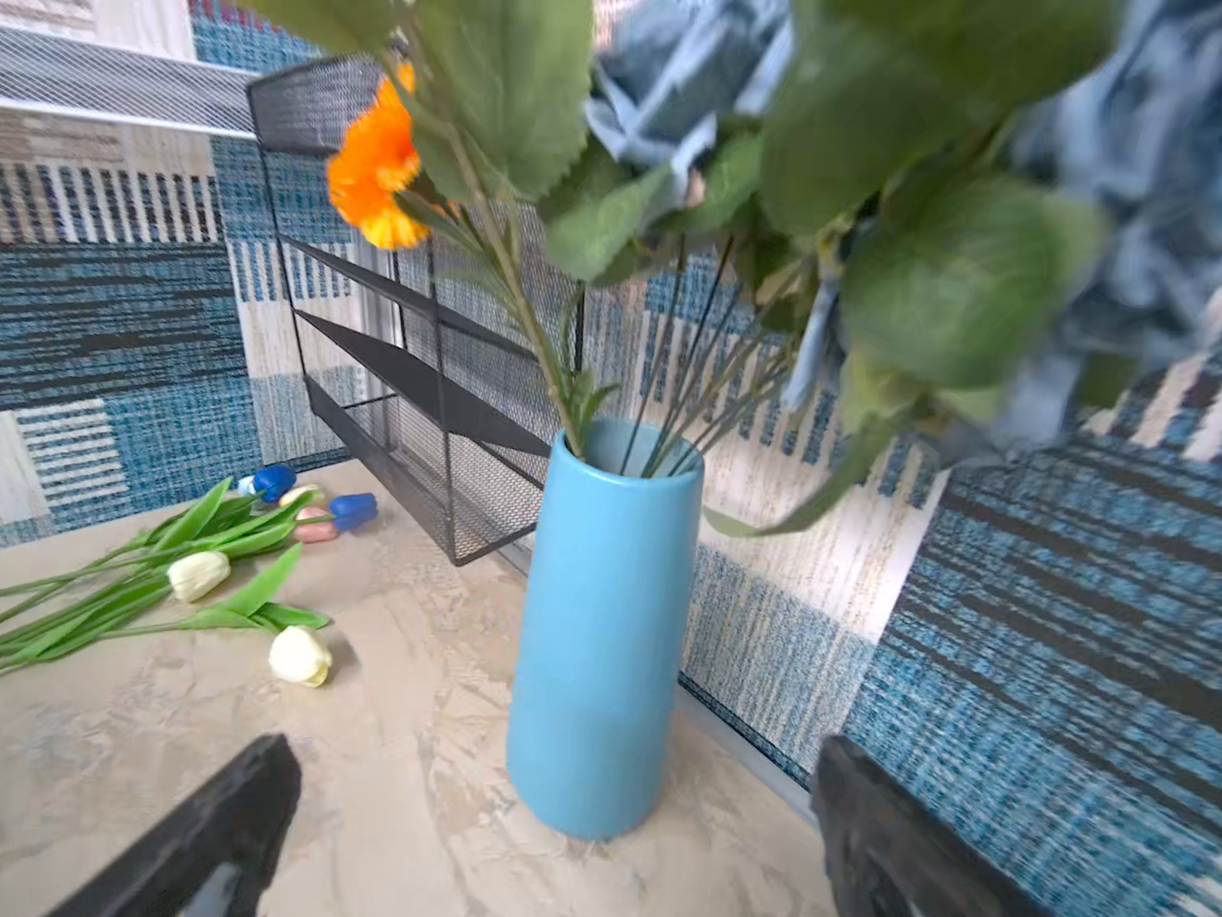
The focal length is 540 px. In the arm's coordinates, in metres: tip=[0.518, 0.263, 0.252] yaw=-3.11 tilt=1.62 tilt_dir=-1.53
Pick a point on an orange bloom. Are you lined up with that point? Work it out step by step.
Orange bloom: at (373, 166)
Spot straight below the gripper: below the picture
Gap right in the picture ≈ -0.082 m
Gap up in the picture ≈ 0.187 m
Picture right, in the arm's axes = (cos(yaw), sin(yaw)) = (cos(-3.11), sin(-3.11)) = (-1.000, -0.032)
Picture up, in the arm's axes = (-sin(yaw), cos(yaw)) = (0.032, -1.000)
Move = gap right × picture right + gap up × picture up = -0.082 × (-1.000, -0.032) + 0.187 × (0.032, -1.000) = (0.088, -0.184) m
Target = tip + move = (0.518, 0.263) + (0.088, -0.184) = (0.606, 0.079) m
Distance to move = √(0.088² + (-0.184)²) = 0.204 m
Lined up (within 0.02 m)? 0.204 ≥ 0.02, so no
